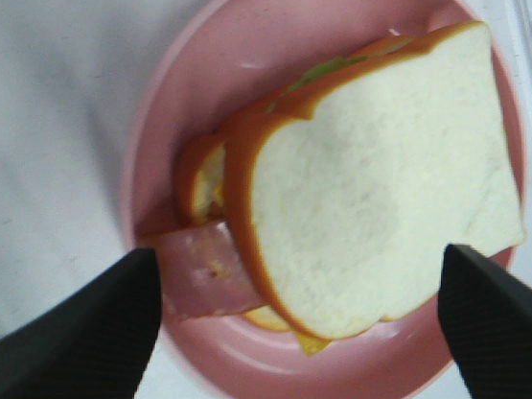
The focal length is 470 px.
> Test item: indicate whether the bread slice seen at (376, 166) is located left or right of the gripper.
Right.
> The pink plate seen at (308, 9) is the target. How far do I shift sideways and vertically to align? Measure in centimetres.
0.6 centimeters right and 5.9 centimeters up should do it.
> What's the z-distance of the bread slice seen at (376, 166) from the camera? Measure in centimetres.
The depth is 17.9 centimeters.
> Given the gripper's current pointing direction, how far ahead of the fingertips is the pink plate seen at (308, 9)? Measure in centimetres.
Approximately 11.6 centimeters.
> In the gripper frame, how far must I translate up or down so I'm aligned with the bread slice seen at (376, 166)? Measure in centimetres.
I'd say 0.5 centimeters up.
